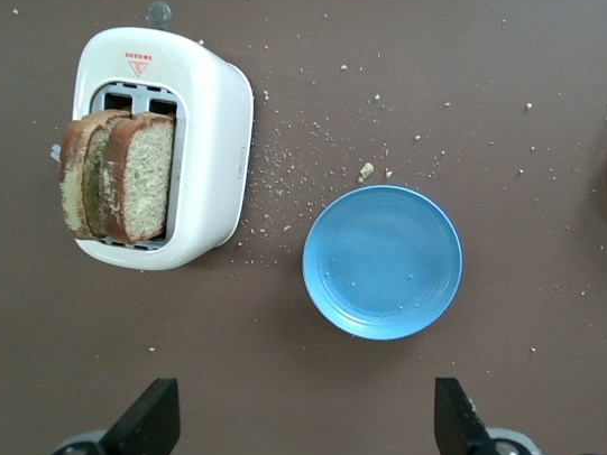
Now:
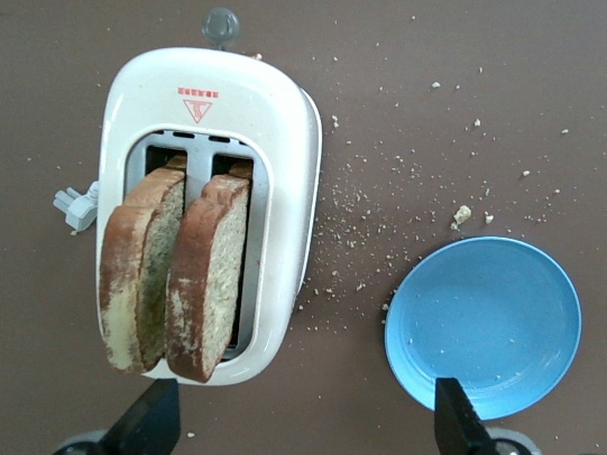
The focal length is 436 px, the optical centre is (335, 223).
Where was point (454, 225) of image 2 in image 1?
[361, 179]
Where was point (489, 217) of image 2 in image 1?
[389, 173]
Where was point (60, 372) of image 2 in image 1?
[51, 293]
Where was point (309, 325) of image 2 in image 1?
[246, 259]
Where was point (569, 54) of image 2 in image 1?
[448, 43]
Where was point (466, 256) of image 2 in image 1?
[368, 202]
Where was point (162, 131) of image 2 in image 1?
[115, 83]
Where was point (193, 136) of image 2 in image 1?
[136, 86]
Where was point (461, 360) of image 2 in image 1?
[369, 291]
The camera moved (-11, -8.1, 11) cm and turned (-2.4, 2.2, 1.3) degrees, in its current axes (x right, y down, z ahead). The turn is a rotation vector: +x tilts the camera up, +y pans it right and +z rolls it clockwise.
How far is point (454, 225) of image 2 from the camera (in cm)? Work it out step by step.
Match in image 1: (361, 179)
Lens distortion: small
Without the rotation = (361, 179) rotated by (2.4, -2.2, -1.3) degrees = (343, 160)
Disparity in x = 343 − 454 = -111 px
Pixels from centre = 343 − 335 = 8 px
Depth = (focal length × move right − pixels from centre × move ahead) / disparity = (436 × (-11) − 8 × 11) / (-111) = (-4796 − 88) / (-111) = -4884 / (-111) = 44.0 cm
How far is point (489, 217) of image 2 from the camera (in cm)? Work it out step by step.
Match in image 1: (389, 173)
Lens distortion: small
Without the rotation = (389, 173) rotated by (2.4, -2.2, -1.3) degrees = (371, 154)
Disparity in x = 371 − 489 = -118 px
Pixels from centre = 371 − 335 = 36 px
Depth = (focal length × move right − pixels from centre × move ahead) / disparity = (436 × (-11) − 36 × 11) / (-118) = (-4796 − 396) / (-118) = -5192 / (-118) = 44.0 cm
